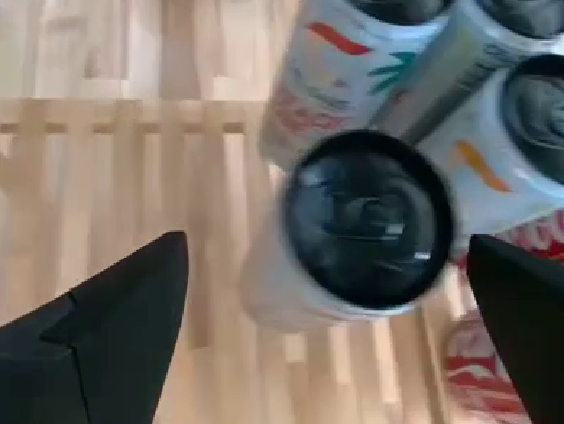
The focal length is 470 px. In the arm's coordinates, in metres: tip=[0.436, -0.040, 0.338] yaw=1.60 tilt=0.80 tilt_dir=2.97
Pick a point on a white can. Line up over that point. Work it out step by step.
White can: pixel (366, 223)
Spot straight below the gripper: (326, 262)
Error right in the image ≈ 0.011 m
Error up in the image ≈ 0.011 m
Image right, in the arm's axes = (cos(yaw), sin(yaw)) = (cos(1.60), sin(1.60)) = (-0.029, 1.000)
Image up, in the arm's axes = (-sin(yaw), cos(yaw)) = (-1.000, -0.029)
Move = error right × image right + error up × image up = 0.011 × (-0.029, 1.000) + 0.011 × (-1.000, -0.029) = (-0.011, 0.011) m
Goal = tip + move = (0.436, -0.040) + (-0.011, 0.011) = (0.425, -0.029) m
Length of the move = √((-0.011)² + 0.011²) = 0.016 m
Lined up to begin with (within 0.02 m)? 0.016 < 0.02, so yes
